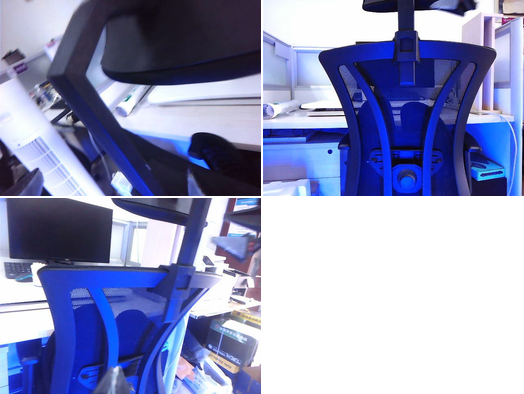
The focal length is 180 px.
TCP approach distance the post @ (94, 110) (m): 0.041
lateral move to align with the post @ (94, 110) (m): left by 0.018
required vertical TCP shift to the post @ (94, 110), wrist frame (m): up by 0.007
